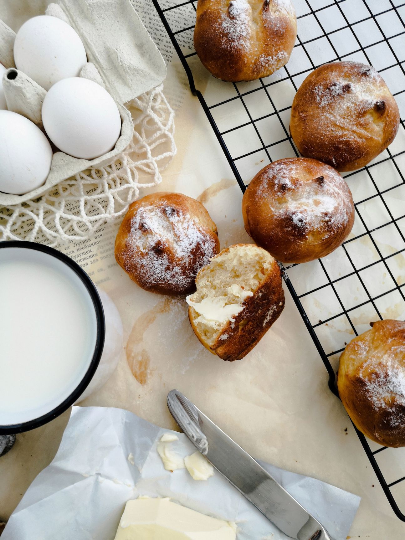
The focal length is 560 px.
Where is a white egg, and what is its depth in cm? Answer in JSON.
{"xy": [81, 118], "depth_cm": 31.0}
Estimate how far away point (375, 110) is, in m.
0.34
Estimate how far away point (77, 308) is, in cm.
30.4
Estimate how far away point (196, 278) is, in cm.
33.3
